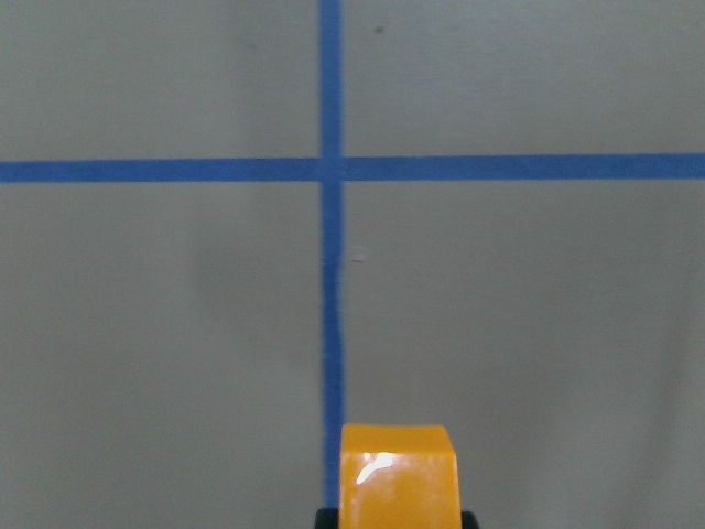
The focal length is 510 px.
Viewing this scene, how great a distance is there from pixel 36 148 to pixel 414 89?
0.171m

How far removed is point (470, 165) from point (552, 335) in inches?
3.01

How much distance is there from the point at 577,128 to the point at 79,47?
8.48 inches

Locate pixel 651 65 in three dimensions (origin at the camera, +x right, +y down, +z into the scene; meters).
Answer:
(0.115, -0.077, 0.197)

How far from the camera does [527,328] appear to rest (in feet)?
0.681

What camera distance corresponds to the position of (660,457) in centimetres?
20.4

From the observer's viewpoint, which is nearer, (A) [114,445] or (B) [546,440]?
(B) [546,440]

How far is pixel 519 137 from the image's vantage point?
8.04 inches

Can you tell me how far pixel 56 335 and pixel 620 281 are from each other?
0.246 metres

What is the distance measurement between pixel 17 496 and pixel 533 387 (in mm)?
244

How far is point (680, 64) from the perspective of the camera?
0.196 meters

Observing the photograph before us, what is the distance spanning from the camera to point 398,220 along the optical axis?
0.695 feet

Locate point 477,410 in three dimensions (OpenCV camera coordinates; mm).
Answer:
(51, 61, 212)

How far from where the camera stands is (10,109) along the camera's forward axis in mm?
231

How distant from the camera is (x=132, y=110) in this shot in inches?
8.79

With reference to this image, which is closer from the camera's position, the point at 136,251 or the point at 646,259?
the point at 646,259

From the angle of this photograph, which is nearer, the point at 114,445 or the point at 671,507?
the point at 671,507

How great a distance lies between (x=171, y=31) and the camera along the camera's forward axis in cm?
21.9

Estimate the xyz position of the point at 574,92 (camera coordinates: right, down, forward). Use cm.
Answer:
(8.7, -6.7, 20.1)

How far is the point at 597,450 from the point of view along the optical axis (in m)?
0.206

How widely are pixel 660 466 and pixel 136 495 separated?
8.90 inches
